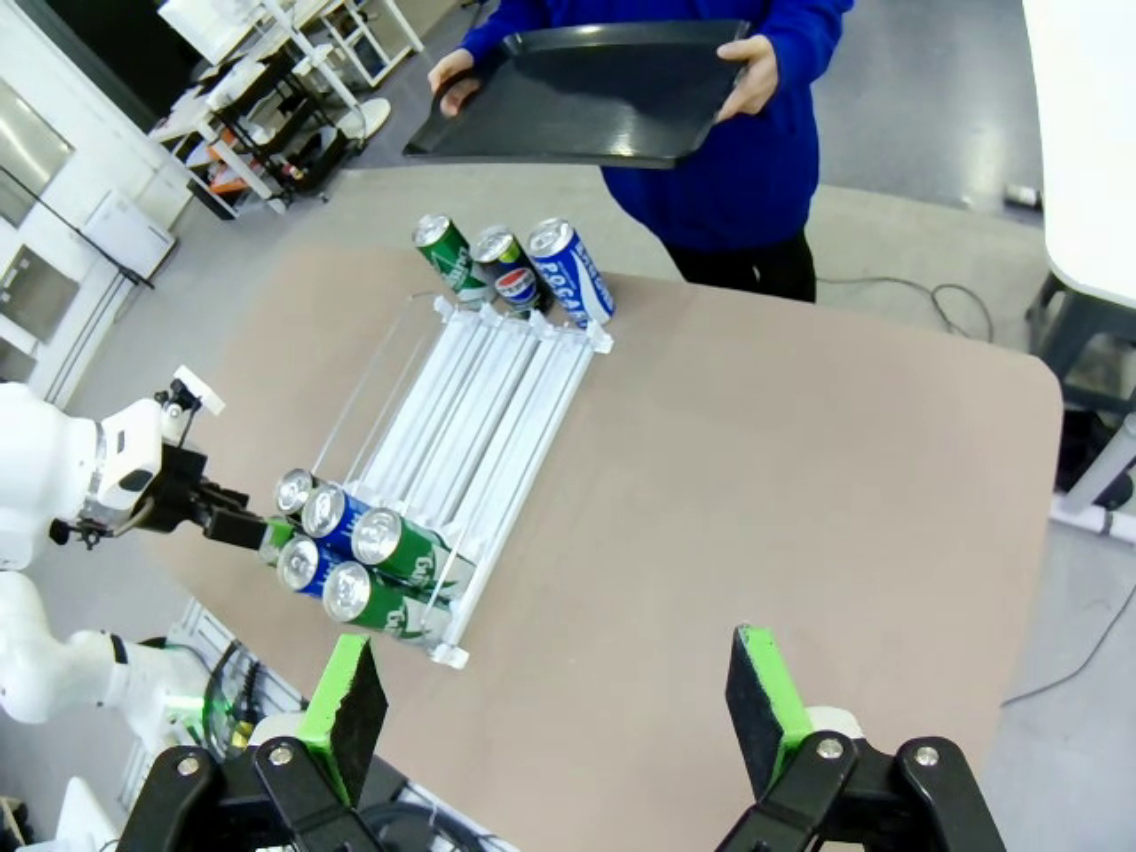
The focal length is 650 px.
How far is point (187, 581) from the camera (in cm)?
81.7
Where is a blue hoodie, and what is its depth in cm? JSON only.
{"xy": [742, 190], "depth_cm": 81.2}
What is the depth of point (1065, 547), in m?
1.13
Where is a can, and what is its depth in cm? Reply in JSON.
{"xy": [558, 252], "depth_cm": 61.4}
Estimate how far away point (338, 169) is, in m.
2.80
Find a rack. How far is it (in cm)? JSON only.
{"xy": [444, 433], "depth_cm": 72.5}
